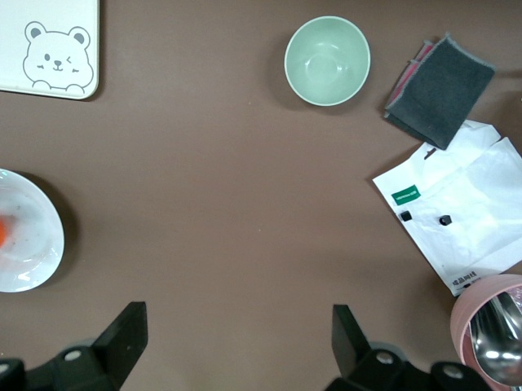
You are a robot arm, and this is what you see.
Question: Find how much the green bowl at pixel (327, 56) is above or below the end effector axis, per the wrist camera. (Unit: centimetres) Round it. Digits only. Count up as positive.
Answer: 24

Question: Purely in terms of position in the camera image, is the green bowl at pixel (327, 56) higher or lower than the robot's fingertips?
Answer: higher

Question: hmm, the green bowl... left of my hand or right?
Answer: right

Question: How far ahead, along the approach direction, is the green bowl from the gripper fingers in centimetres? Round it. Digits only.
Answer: 35

